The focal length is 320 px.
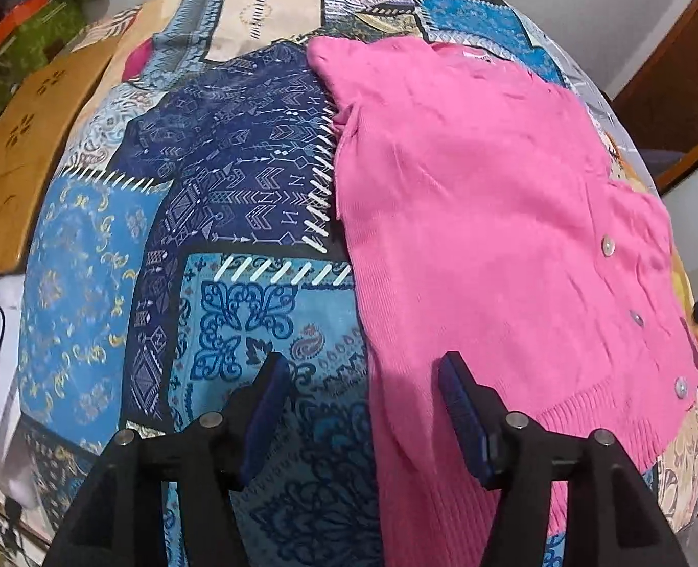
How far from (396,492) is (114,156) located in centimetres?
30.9

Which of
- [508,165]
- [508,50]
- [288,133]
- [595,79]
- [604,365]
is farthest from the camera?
[595,79]

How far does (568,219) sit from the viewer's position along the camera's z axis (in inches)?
6.24

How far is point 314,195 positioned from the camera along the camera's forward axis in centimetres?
17.3

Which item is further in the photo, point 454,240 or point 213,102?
point 213,102

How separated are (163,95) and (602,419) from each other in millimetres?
427

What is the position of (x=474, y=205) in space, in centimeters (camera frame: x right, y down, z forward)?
(6.9, -4.3, 16.0)

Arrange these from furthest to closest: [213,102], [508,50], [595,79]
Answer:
[595,79], [508,50], [213,102]

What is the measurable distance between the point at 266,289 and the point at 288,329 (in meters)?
0.023

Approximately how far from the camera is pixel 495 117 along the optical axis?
19.7 cm

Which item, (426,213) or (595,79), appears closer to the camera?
(426,213)

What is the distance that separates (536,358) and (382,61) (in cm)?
24.3

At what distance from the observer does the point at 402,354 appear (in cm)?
12.6

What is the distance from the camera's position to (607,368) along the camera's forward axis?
12.0 cm

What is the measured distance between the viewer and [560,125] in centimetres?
22.2

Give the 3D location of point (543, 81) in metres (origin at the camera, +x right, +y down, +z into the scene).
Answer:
(0.242, -0.256, 0.279)

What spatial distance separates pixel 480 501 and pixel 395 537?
36mm

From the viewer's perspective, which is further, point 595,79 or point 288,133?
point 595,79

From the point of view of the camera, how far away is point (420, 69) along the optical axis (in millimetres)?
210

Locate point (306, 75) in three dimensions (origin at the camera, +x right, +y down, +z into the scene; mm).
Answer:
(-36, -168, 214)

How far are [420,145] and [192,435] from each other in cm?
18.2

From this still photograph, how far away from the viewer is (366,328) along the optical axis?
13.7 centimetres

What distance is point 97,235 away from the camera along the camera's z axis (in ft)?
0.605
